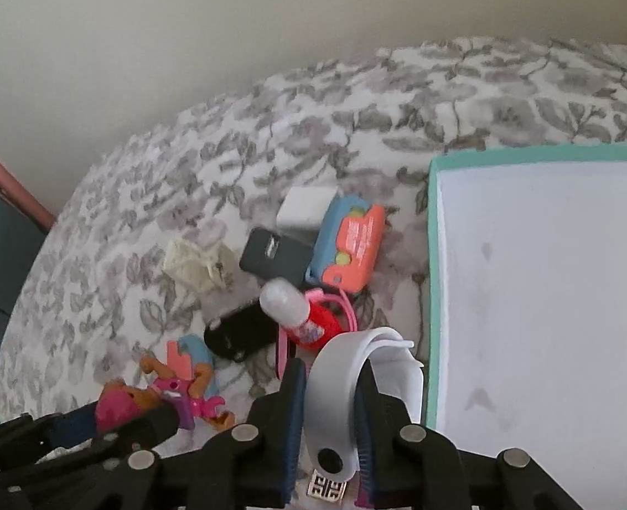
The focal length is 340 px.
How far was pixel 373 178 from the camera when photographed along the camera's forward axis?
11.32 inches

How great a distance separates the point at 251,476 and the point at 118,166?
2.445 ft

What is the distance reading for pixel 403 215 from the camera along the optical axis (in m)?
0.254

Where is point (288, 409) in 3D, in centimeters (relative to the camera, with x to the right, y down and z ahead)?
(-0.7, 4.2, 8.7)

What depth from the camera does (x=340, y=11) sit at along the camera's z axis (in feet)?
1.397

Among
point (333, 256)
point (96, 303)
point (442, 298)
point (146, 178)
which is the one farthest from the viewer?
point (146, 178)

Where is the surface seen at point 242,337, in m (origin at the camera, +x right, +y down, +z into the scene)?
(-0.050, 0.057, 0.230)

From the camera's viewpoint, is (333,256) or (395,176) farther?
(395,176)

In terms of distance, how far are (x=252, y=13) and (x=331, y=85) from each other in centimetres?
22.0

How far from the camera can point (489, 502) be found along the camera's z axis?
0.057 metres

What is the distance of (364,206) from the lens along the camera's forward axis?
24.3 centimetres

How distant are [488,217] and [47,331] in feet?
2.015

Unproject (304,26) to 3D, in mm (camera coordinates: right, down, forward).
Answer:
(-18, -368, 459)

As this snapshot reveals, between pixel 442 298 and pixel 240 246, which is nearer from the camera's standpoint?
pixel 442 298

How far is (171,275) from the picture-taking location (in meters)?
0.269

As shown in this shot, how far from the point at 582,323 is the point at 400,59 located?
0.386 metres

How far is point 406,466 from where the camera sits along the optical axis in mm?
66

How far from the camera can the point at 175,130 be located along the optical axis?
578 millimetres

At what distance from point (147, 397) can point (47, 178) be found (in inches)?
56.01

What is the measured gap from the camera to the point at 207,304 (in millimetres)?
290

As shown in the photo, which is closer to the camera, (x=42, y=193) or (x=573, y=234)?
(x=573, y=234)

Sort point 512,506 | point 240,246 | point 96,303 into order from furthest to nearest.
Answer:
1. point 96,303
2. point 240,246
3. point 512,506

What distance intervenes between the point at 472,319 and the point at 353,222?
0.103m
